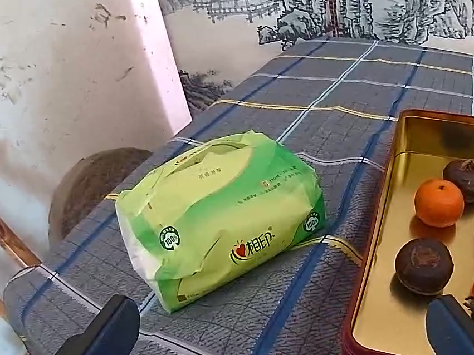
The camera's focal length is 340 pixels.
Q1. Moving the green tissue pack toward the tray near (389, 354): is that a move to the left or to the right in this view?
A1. right

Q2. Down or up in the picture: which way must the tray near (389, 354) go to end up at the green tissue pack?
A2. up

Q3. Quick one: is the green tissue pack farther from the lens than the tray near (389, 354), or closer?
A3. farther

